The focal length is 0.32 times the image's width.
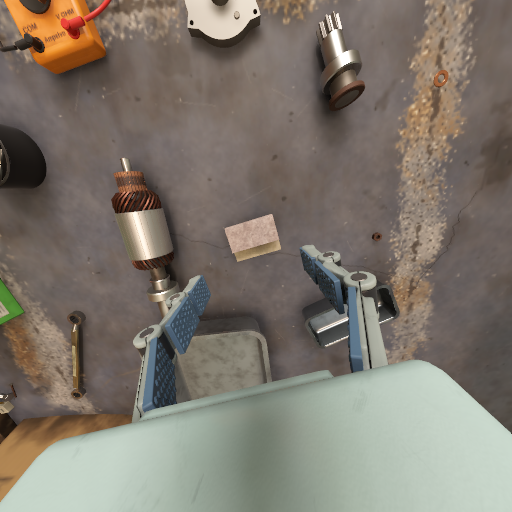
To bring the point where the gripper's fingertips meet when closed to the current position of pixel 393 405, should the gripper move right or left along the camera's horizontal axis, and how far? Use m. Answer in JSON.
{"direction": "right", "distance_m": 0.026}

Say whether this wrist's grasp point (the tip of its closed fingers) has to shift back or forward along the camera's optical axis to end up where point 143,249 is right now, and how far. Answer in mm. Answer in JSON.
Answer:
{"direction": "forward", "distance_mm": 56}

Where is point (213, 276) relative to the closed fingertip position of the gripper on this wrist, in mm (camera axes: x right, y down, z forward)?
(-66, 12, 126)

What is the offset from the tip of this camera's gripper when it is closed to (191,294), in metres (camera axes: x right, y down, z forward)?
(-0.051, 0.011, -0.017)

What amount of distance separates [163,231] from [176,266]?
0.070m

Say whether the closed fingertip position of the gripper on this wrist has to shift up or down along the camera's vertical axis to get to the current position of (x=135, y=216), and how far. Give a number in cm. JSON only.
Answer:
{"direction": "up", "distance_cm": 6.6}

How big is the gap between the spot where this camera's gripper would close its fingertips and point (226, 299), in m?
0.156

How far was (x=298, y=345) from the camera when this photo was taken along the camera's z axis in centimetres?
34.0

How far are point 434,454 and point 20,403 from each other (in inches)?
27.15

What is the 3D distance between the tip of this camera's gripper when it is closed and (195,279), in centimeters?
5.4

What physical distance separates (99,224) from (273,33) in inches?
12.67

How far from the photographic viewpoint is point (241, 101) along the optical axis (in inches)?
8.73

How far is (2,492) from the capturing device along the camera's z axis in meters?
0.296

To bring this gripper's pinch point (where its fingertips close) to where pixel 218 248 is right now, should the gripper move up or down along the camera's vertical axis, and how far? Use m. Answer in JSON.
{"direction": "up", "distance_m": 0.032}

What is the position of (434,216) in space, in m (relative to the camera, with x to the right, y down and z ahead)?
(0.256, -0.057, 0.266)

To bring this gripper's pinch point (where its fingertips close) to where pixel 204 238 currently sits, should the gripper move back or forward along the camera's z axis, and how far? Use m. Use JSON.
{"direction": "forward", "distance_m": 0.106}

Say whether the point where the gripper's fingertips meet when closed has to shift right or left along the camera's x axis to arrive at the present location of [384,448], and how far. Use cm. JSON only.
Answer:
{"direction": "right", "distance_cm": 2.2}

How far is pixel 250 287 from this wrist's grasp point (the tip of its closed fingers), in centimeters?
13.6

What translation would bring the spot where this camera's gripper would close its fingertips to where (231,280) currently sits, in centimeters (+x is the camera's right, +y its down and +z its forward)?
(-3.7, 1.9, 12.9)

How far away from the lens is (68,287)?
30.1cm
